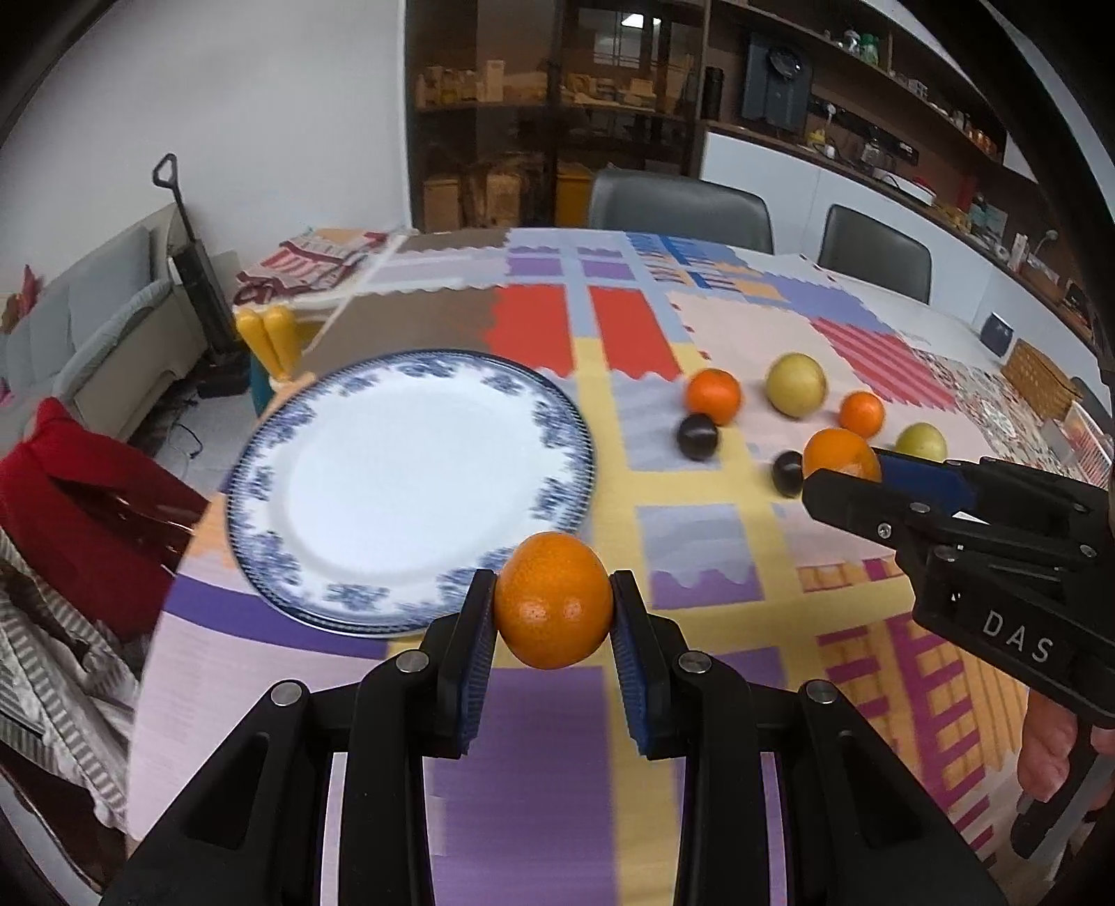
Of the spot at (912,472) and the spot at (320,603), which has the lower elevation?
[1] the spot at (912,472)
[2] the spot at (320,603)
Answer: [2] the spot at (320,603)
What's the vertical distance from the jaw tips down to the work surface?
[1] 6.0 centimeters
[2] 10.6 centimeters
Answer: [1] 6.0 centimeters
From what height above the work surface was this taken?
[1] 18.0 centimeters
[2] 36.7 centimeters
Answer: [1] 18.0 centimeters
